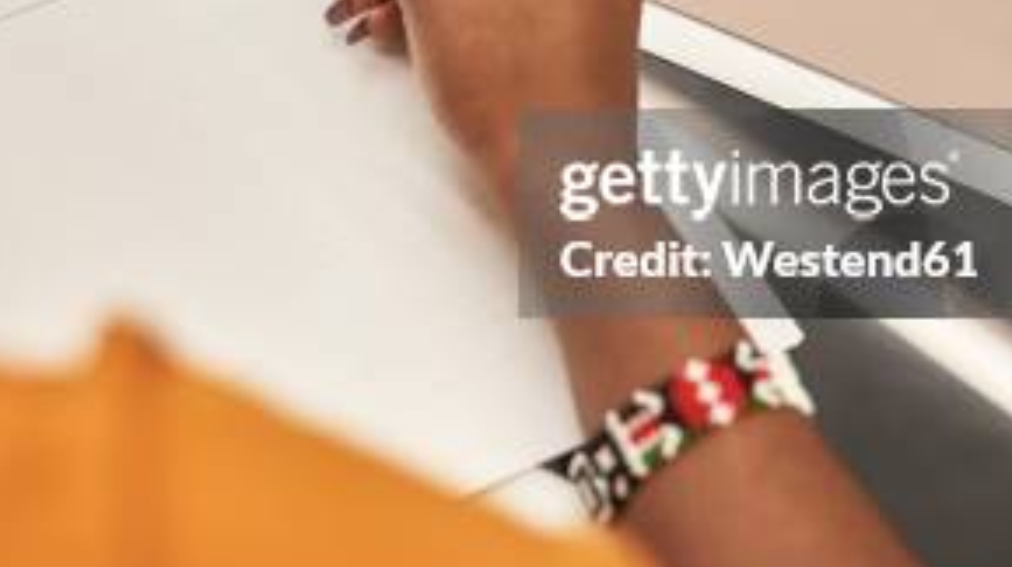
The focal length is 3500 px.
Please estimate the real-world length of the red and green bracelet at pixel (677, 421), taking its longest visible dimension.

6.6 centimeters

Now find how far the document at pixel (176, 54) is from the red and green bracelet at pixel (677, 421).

17.9 centimeters

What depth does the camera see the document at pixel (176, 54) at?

98.3 centimeters

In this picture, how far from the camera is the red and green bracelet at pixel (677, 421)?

91.0 centimeters

